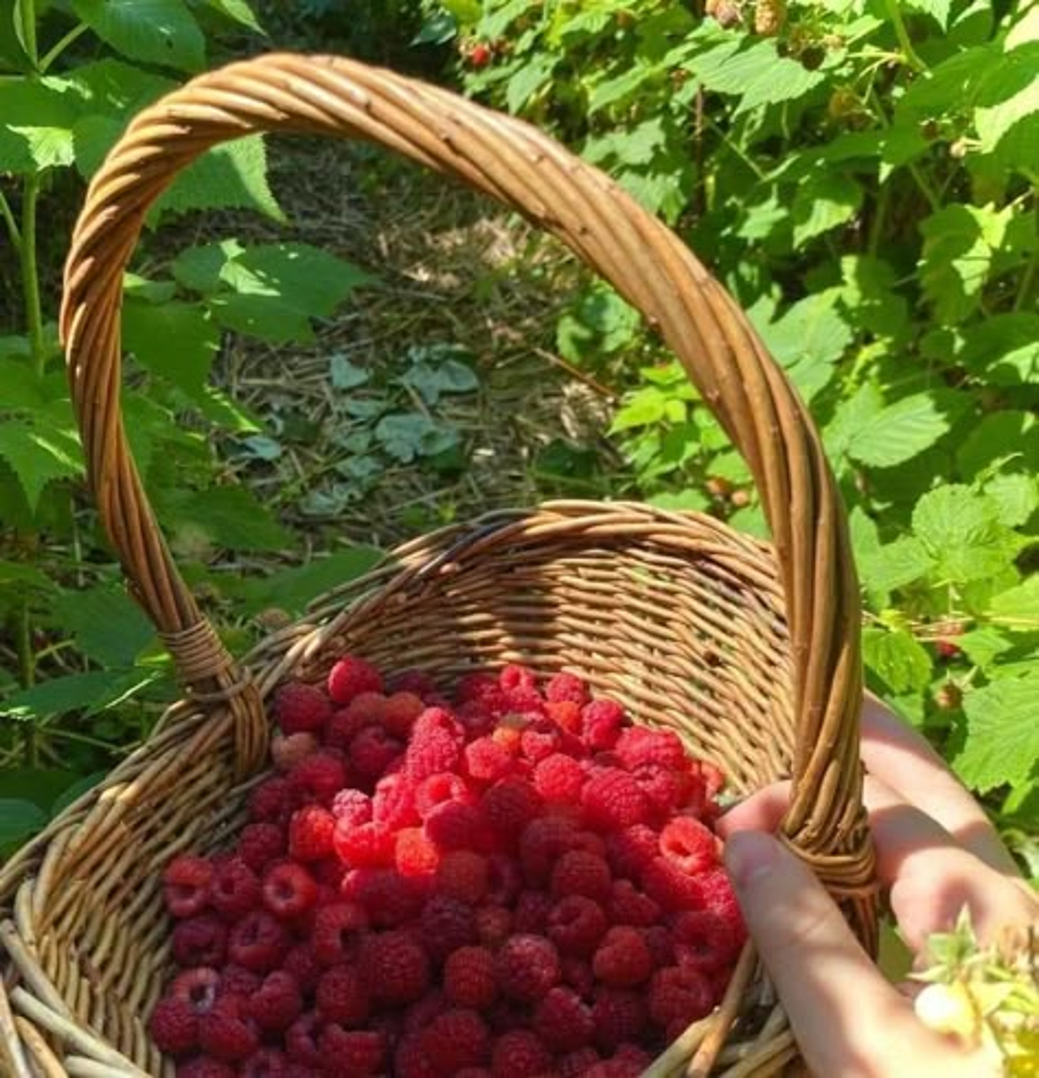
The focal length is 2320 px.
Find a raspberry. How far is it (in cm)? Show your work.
Position in the image: (382, 895)
Opposite edges: (345, 879), (417, 910)
Apparent size = √((417 - 345)² + (910 - 879)²) = 78 px
Actual size ≈ 2.2 cm
Distance = focal length × actual size / apparent size = 2320 × 2.2 / 78 = 65.4 cm
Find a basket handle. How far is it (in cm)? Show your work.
Position in the image: (608, 253)
Opposite edges: (128, 134), (858, 634)
Apparent size = √((858 - 128)² + (634 - 134)²) = 885 px
Actual size ≈ 19.7 cm
Distance = focal length × actual size / apparent size = 2320 × 19.7 / 885 = 51.6 cm
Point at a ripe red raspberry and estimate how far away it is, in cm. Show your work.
Position in the image: (393, 967)
Opposite edges: (373, 936), (413, 998)
Apparent size = √((413 - 373)² + (998 - 936)²) = 74 px
Actual size ≈ 2.0 cm
Distance = focal length × actual size / apparent size = 2320 × 2.0 / 74 = 62.7 cm
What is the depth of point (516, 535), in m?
0.715
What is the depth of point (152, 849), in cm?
65.6
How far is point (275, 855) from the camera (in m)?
0.668
